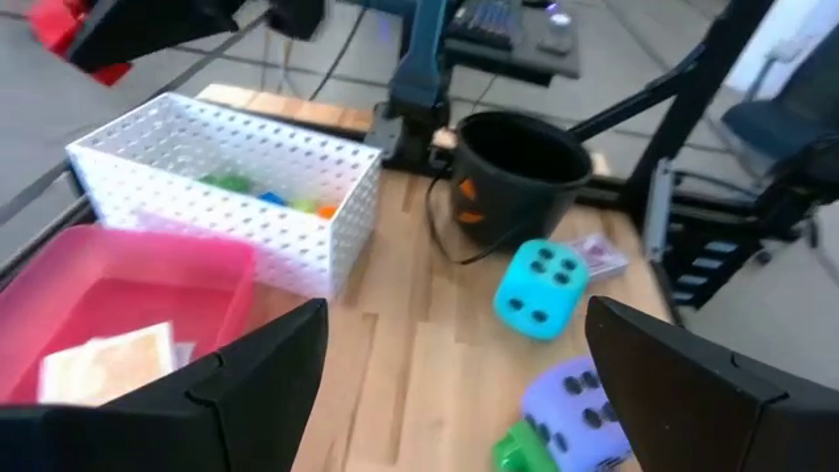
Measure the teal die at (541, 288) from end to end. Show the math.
Real size ≈ 11.0 cm
Endpoints: (520, 332), (564, 244)
Size in pixels = √((564 - 520)² + (332 - 244)²) = 98 px
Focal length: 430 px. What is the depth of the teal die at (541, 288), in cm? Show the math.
Distance = focal length × real size / size in pixels = 430 × 11.0 / 98 = 48.3 cm
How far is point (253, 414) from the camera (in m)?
0.068
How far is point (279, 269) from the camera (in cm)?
45.3
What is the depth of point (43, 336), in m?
0.393
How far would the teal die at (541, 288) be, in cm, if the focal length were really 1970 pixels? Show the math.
Distance = focal length × real size / size in pixels = 1970 × 11.0 / 98 = 221.1 cm
